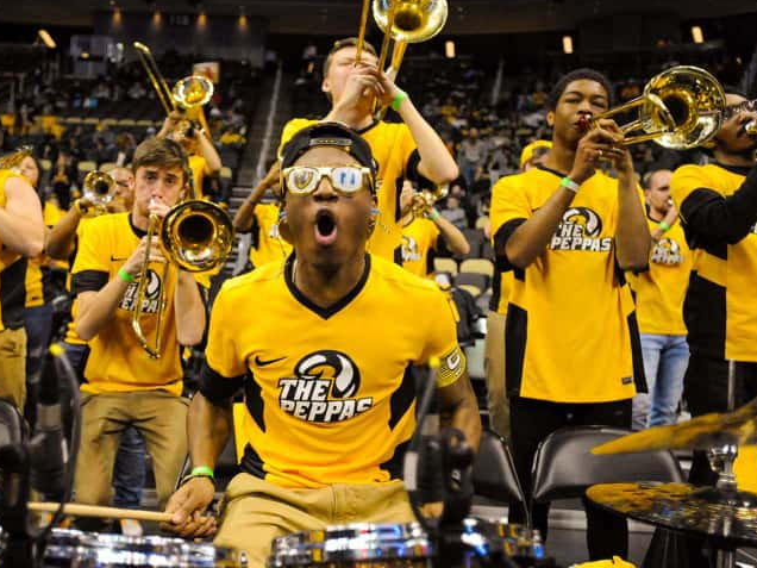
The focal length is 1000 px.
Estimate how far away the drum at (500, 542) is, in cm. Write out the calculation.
Edges: (460, 543), (543, 543)
Physical size ≈ 15.1 cm
Size in pixels = 543 - 460 = 83 px
Depth = focal length × physical size / size in pixels = 1000 × 15.1 / 83 = 181.9 cm
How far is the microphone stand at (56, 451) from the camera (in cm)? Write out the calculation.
Edges: (58, 345), (58, 525)
Physical size ≈ 31.0 cm
Size in pixels = 525 - 345 = 180 px
Depth = focal length × physical size / size in pixels = 1000 × 31.0 / 180 = 172.2 cm
